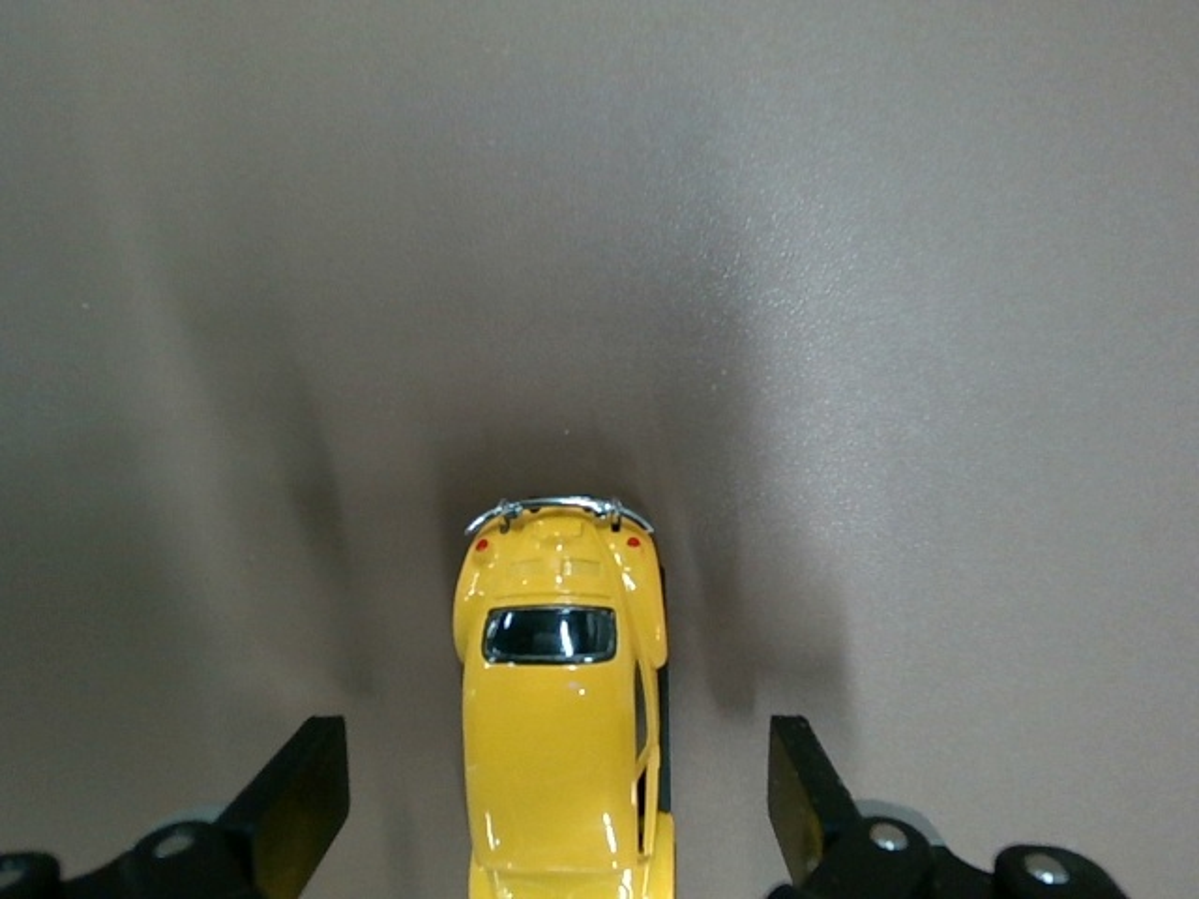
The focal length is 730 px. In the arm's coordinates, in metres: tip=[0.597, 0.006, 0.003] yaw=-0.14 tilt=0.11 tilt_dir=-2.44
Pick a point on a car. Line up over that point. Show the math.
Car: pixel (561, 731)
Going straight down, the gripper lands at: (559, 732)
Offset right in the picture ≈ 0.005 m
Offset up in the picture ≈ 0.017 m
Picture right, in the arm's axes = (cos(yaw), sin(yaw)) = (cos(-0.14), sin(-0.14)) = (0.990, -0.140)
Picture up, in the arm's axes = (-sin(yaw), cos(yaw)) = (0.140, 0.990)
Move = offset right × picture right + offset up × picture up = 0.005 × (0.990, -0.140) + 0.017 × (0.140, 0.990) = (0.007, 0.016) m
Target = tip + move = (0.597, 0.006) + (0.007, 0.016) = (0.604, 0.022) m
Distance to move = √(0.007² + 0.016²) = 0.017 m
Lined up already (within 0.02 m)? 0.017 < 0.02, so yes
